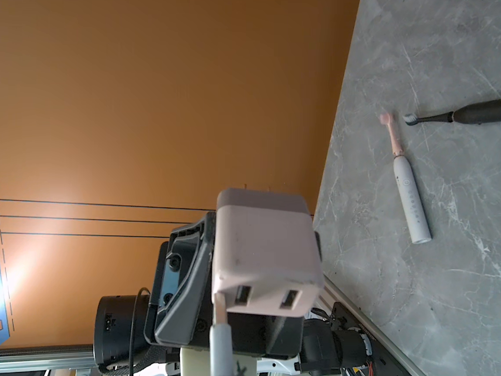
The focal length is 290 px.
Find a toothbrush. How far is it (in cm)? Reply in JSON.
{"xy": [411, 200], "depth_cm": 45.1}
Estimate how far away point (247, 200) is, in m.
0.123
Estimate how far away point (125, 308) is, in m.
0.247
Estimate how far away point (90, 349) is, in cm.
79.7
